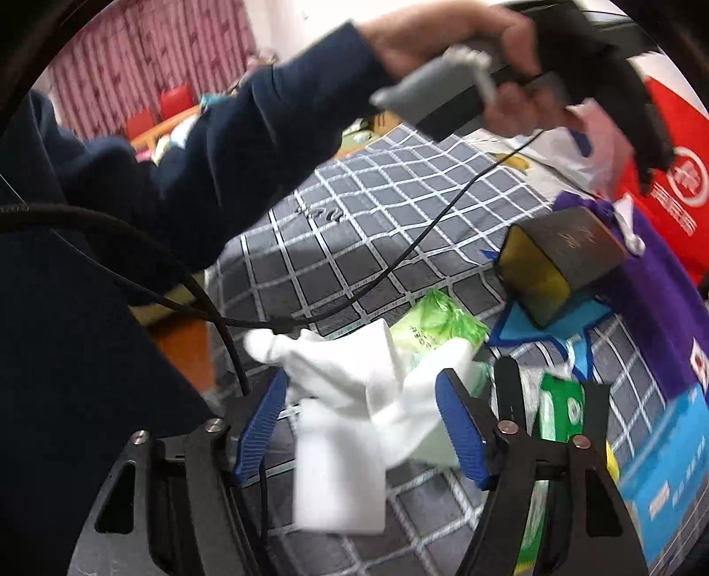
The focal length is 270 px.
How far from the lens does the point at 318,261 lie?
0.845 ft

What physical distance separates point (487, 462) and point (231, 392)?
19.5 cm

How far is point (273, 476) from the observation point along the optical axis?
0.149 meters

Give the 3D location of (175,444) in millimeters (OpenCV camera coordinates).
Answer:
(-59, 46, 64)

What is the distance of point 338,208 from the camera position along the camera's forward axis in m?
0.298

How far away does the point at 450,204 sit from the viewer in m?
0.295

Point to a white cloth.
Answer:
(355, 399)

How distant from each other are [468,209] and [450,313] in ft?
0.546

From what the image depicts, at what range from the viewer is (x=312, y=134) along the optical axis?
0.131m

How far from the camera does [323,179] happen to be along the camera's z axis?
1.109ft

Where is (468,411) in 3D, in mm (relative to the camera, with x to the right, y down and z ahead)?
(36, 37, 81)

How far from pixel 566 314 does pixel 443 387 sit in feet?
0.556

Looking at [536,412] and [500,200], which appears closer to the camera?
[536,412]

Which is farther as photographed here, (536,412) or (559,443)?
(536,412)

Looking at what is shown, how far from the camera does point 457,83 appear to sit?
0.319 feet

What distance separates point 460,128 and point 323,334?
170mm

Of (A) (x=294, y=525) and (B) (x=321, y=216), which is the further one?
(B) (x=321, y=216)

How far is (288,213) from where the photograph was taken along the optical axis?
0.305m
